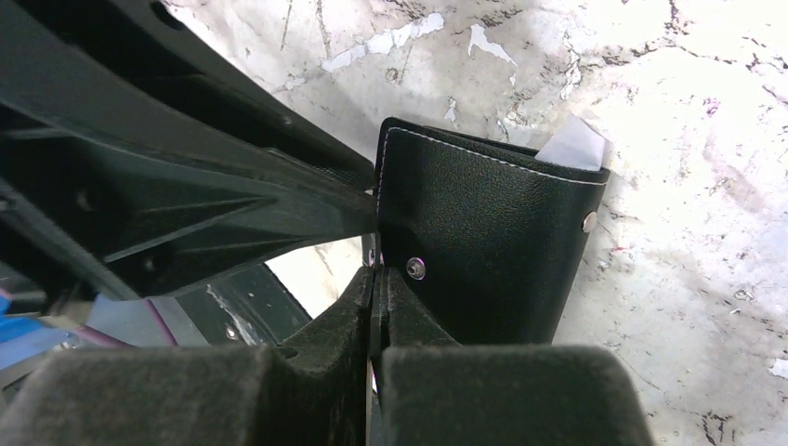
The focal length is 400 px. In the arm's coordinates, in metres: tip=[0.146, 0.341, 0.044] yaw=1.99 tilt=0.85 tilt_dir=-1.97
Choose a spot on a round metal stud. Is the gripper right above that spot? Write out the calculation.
Round metal stud: at (417, 269)
Where the gripper would land: (425, 250)
Offset right in the picture ≈ 0.012 m
Offset up in the picture ≈ 0.001 m
Picture right, in the arm's axes = (cos(yaw), sin(yaw)) = (cos(1.99), sin(1.99)) = (-0.407, 0.913)
Picture up, in the arm's axes = (-sin(yaw), cos(yaw)) = (-0.913, -0.407)
Move = offset right · picture right + offset up · picture up = 0.012 · (-0.407, 0.913) + 0.001 · (-0.913, -0.407) = (-0.006, 0.011) m
Goal = tip + move = (0.146, 0.341) + (-0.006, 0.011) = (0.140, 0.352) m
Length of the move = √((-0.006)² + 0.011²) = 0.013 m
Lined up (within 0.02 m)? 0.013 < 0.02, so yes
